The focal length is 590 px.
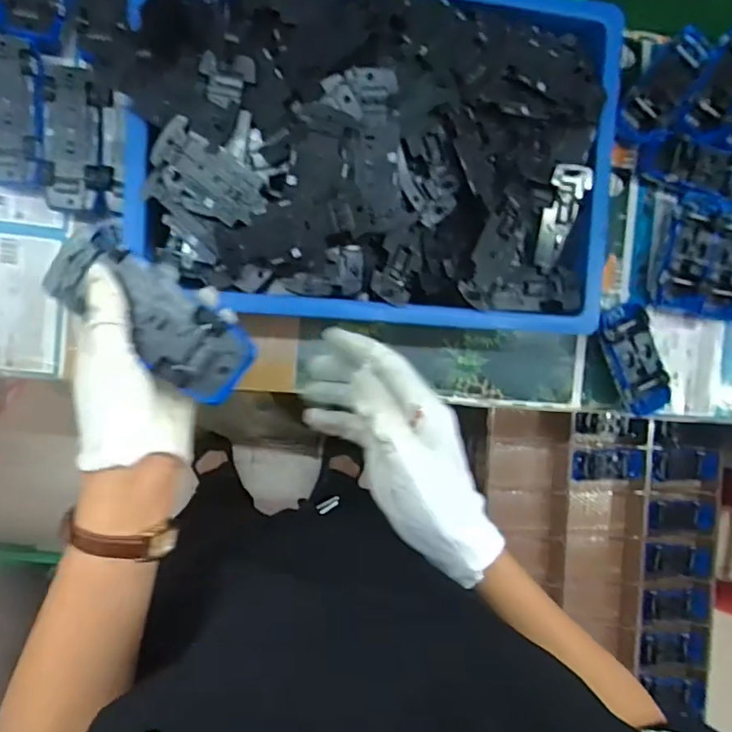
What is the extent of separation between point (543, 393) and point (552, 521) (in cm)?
43.4

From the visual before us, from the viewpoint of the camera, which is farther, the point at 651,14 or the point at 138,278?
the point at 651,14

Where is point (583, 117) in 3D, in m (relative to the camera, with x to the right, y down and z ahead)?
(0.204, -0.233, 0.571)

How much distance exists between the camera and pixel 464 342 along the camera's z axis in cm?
66.7

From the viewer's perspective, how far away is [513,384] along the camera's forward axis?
68.8 cm

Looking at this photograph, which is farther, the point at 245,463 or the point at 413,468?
the point at 245,463

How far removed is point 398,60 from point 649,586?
1013 millimetres

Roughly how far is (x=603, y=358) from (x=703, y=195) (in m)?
0.22

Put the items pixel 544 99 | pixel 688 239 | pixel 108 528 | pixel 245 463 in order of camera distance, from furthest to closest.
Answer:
pixel 245 463, pixel 688 239, pixel 544 99, pixel 108 528

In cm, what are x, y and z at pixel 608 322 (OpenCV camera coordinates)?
(27.6, -4.8, 68.3)

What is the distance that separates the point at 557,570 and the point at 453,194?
2.497 feet

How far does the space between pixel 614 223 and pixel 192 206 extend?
1.633ft

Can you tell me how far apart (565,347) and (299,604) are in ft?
1.44

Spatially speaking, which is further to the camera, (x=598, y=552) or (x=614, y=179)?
(x=598, y=552)

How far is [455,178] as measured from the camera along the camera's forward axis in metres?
0.54

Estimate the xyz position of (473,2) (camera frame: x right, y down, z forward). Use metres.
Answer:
(0.094, -0.320, 0.534)

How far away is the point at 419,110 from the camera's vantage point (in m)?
0.51

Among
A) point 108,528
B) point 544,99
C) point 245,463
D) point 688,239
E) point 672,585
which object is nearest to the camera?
point 108,528

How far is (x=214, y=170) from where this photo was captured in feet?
1.57

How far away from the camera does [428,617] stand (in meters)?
0.38

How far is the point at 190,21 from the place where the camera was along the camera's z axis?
20.42 inches

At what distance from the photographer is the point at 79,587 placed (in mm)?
325

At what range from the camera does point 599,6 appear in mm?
589
